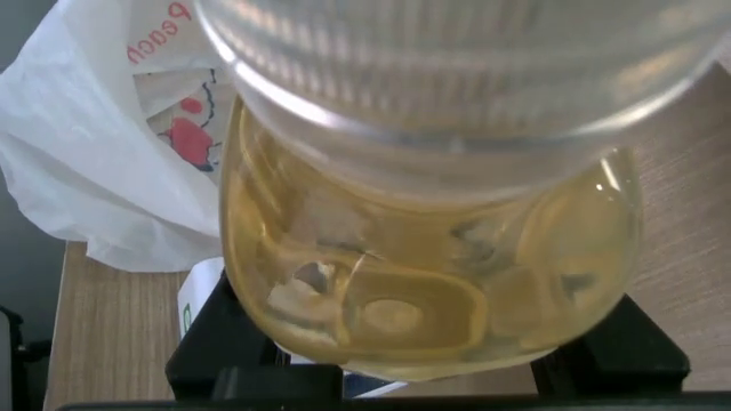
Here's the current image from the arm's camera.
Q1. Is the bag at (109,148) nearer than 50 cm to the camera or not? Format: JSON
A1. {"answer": true}

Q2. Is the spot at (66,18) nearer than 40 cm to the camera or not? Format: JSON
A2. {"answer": true}

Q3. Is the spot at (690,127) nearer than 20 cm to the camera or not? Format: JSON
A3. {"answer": false}

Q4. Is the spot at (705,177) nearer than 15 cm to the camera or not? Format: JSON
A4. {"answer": false}

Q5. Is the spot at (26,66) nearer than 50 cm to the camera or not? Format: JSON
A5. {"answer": true}

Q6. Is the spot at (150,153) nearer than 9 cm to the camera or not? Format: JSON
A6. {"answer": false}

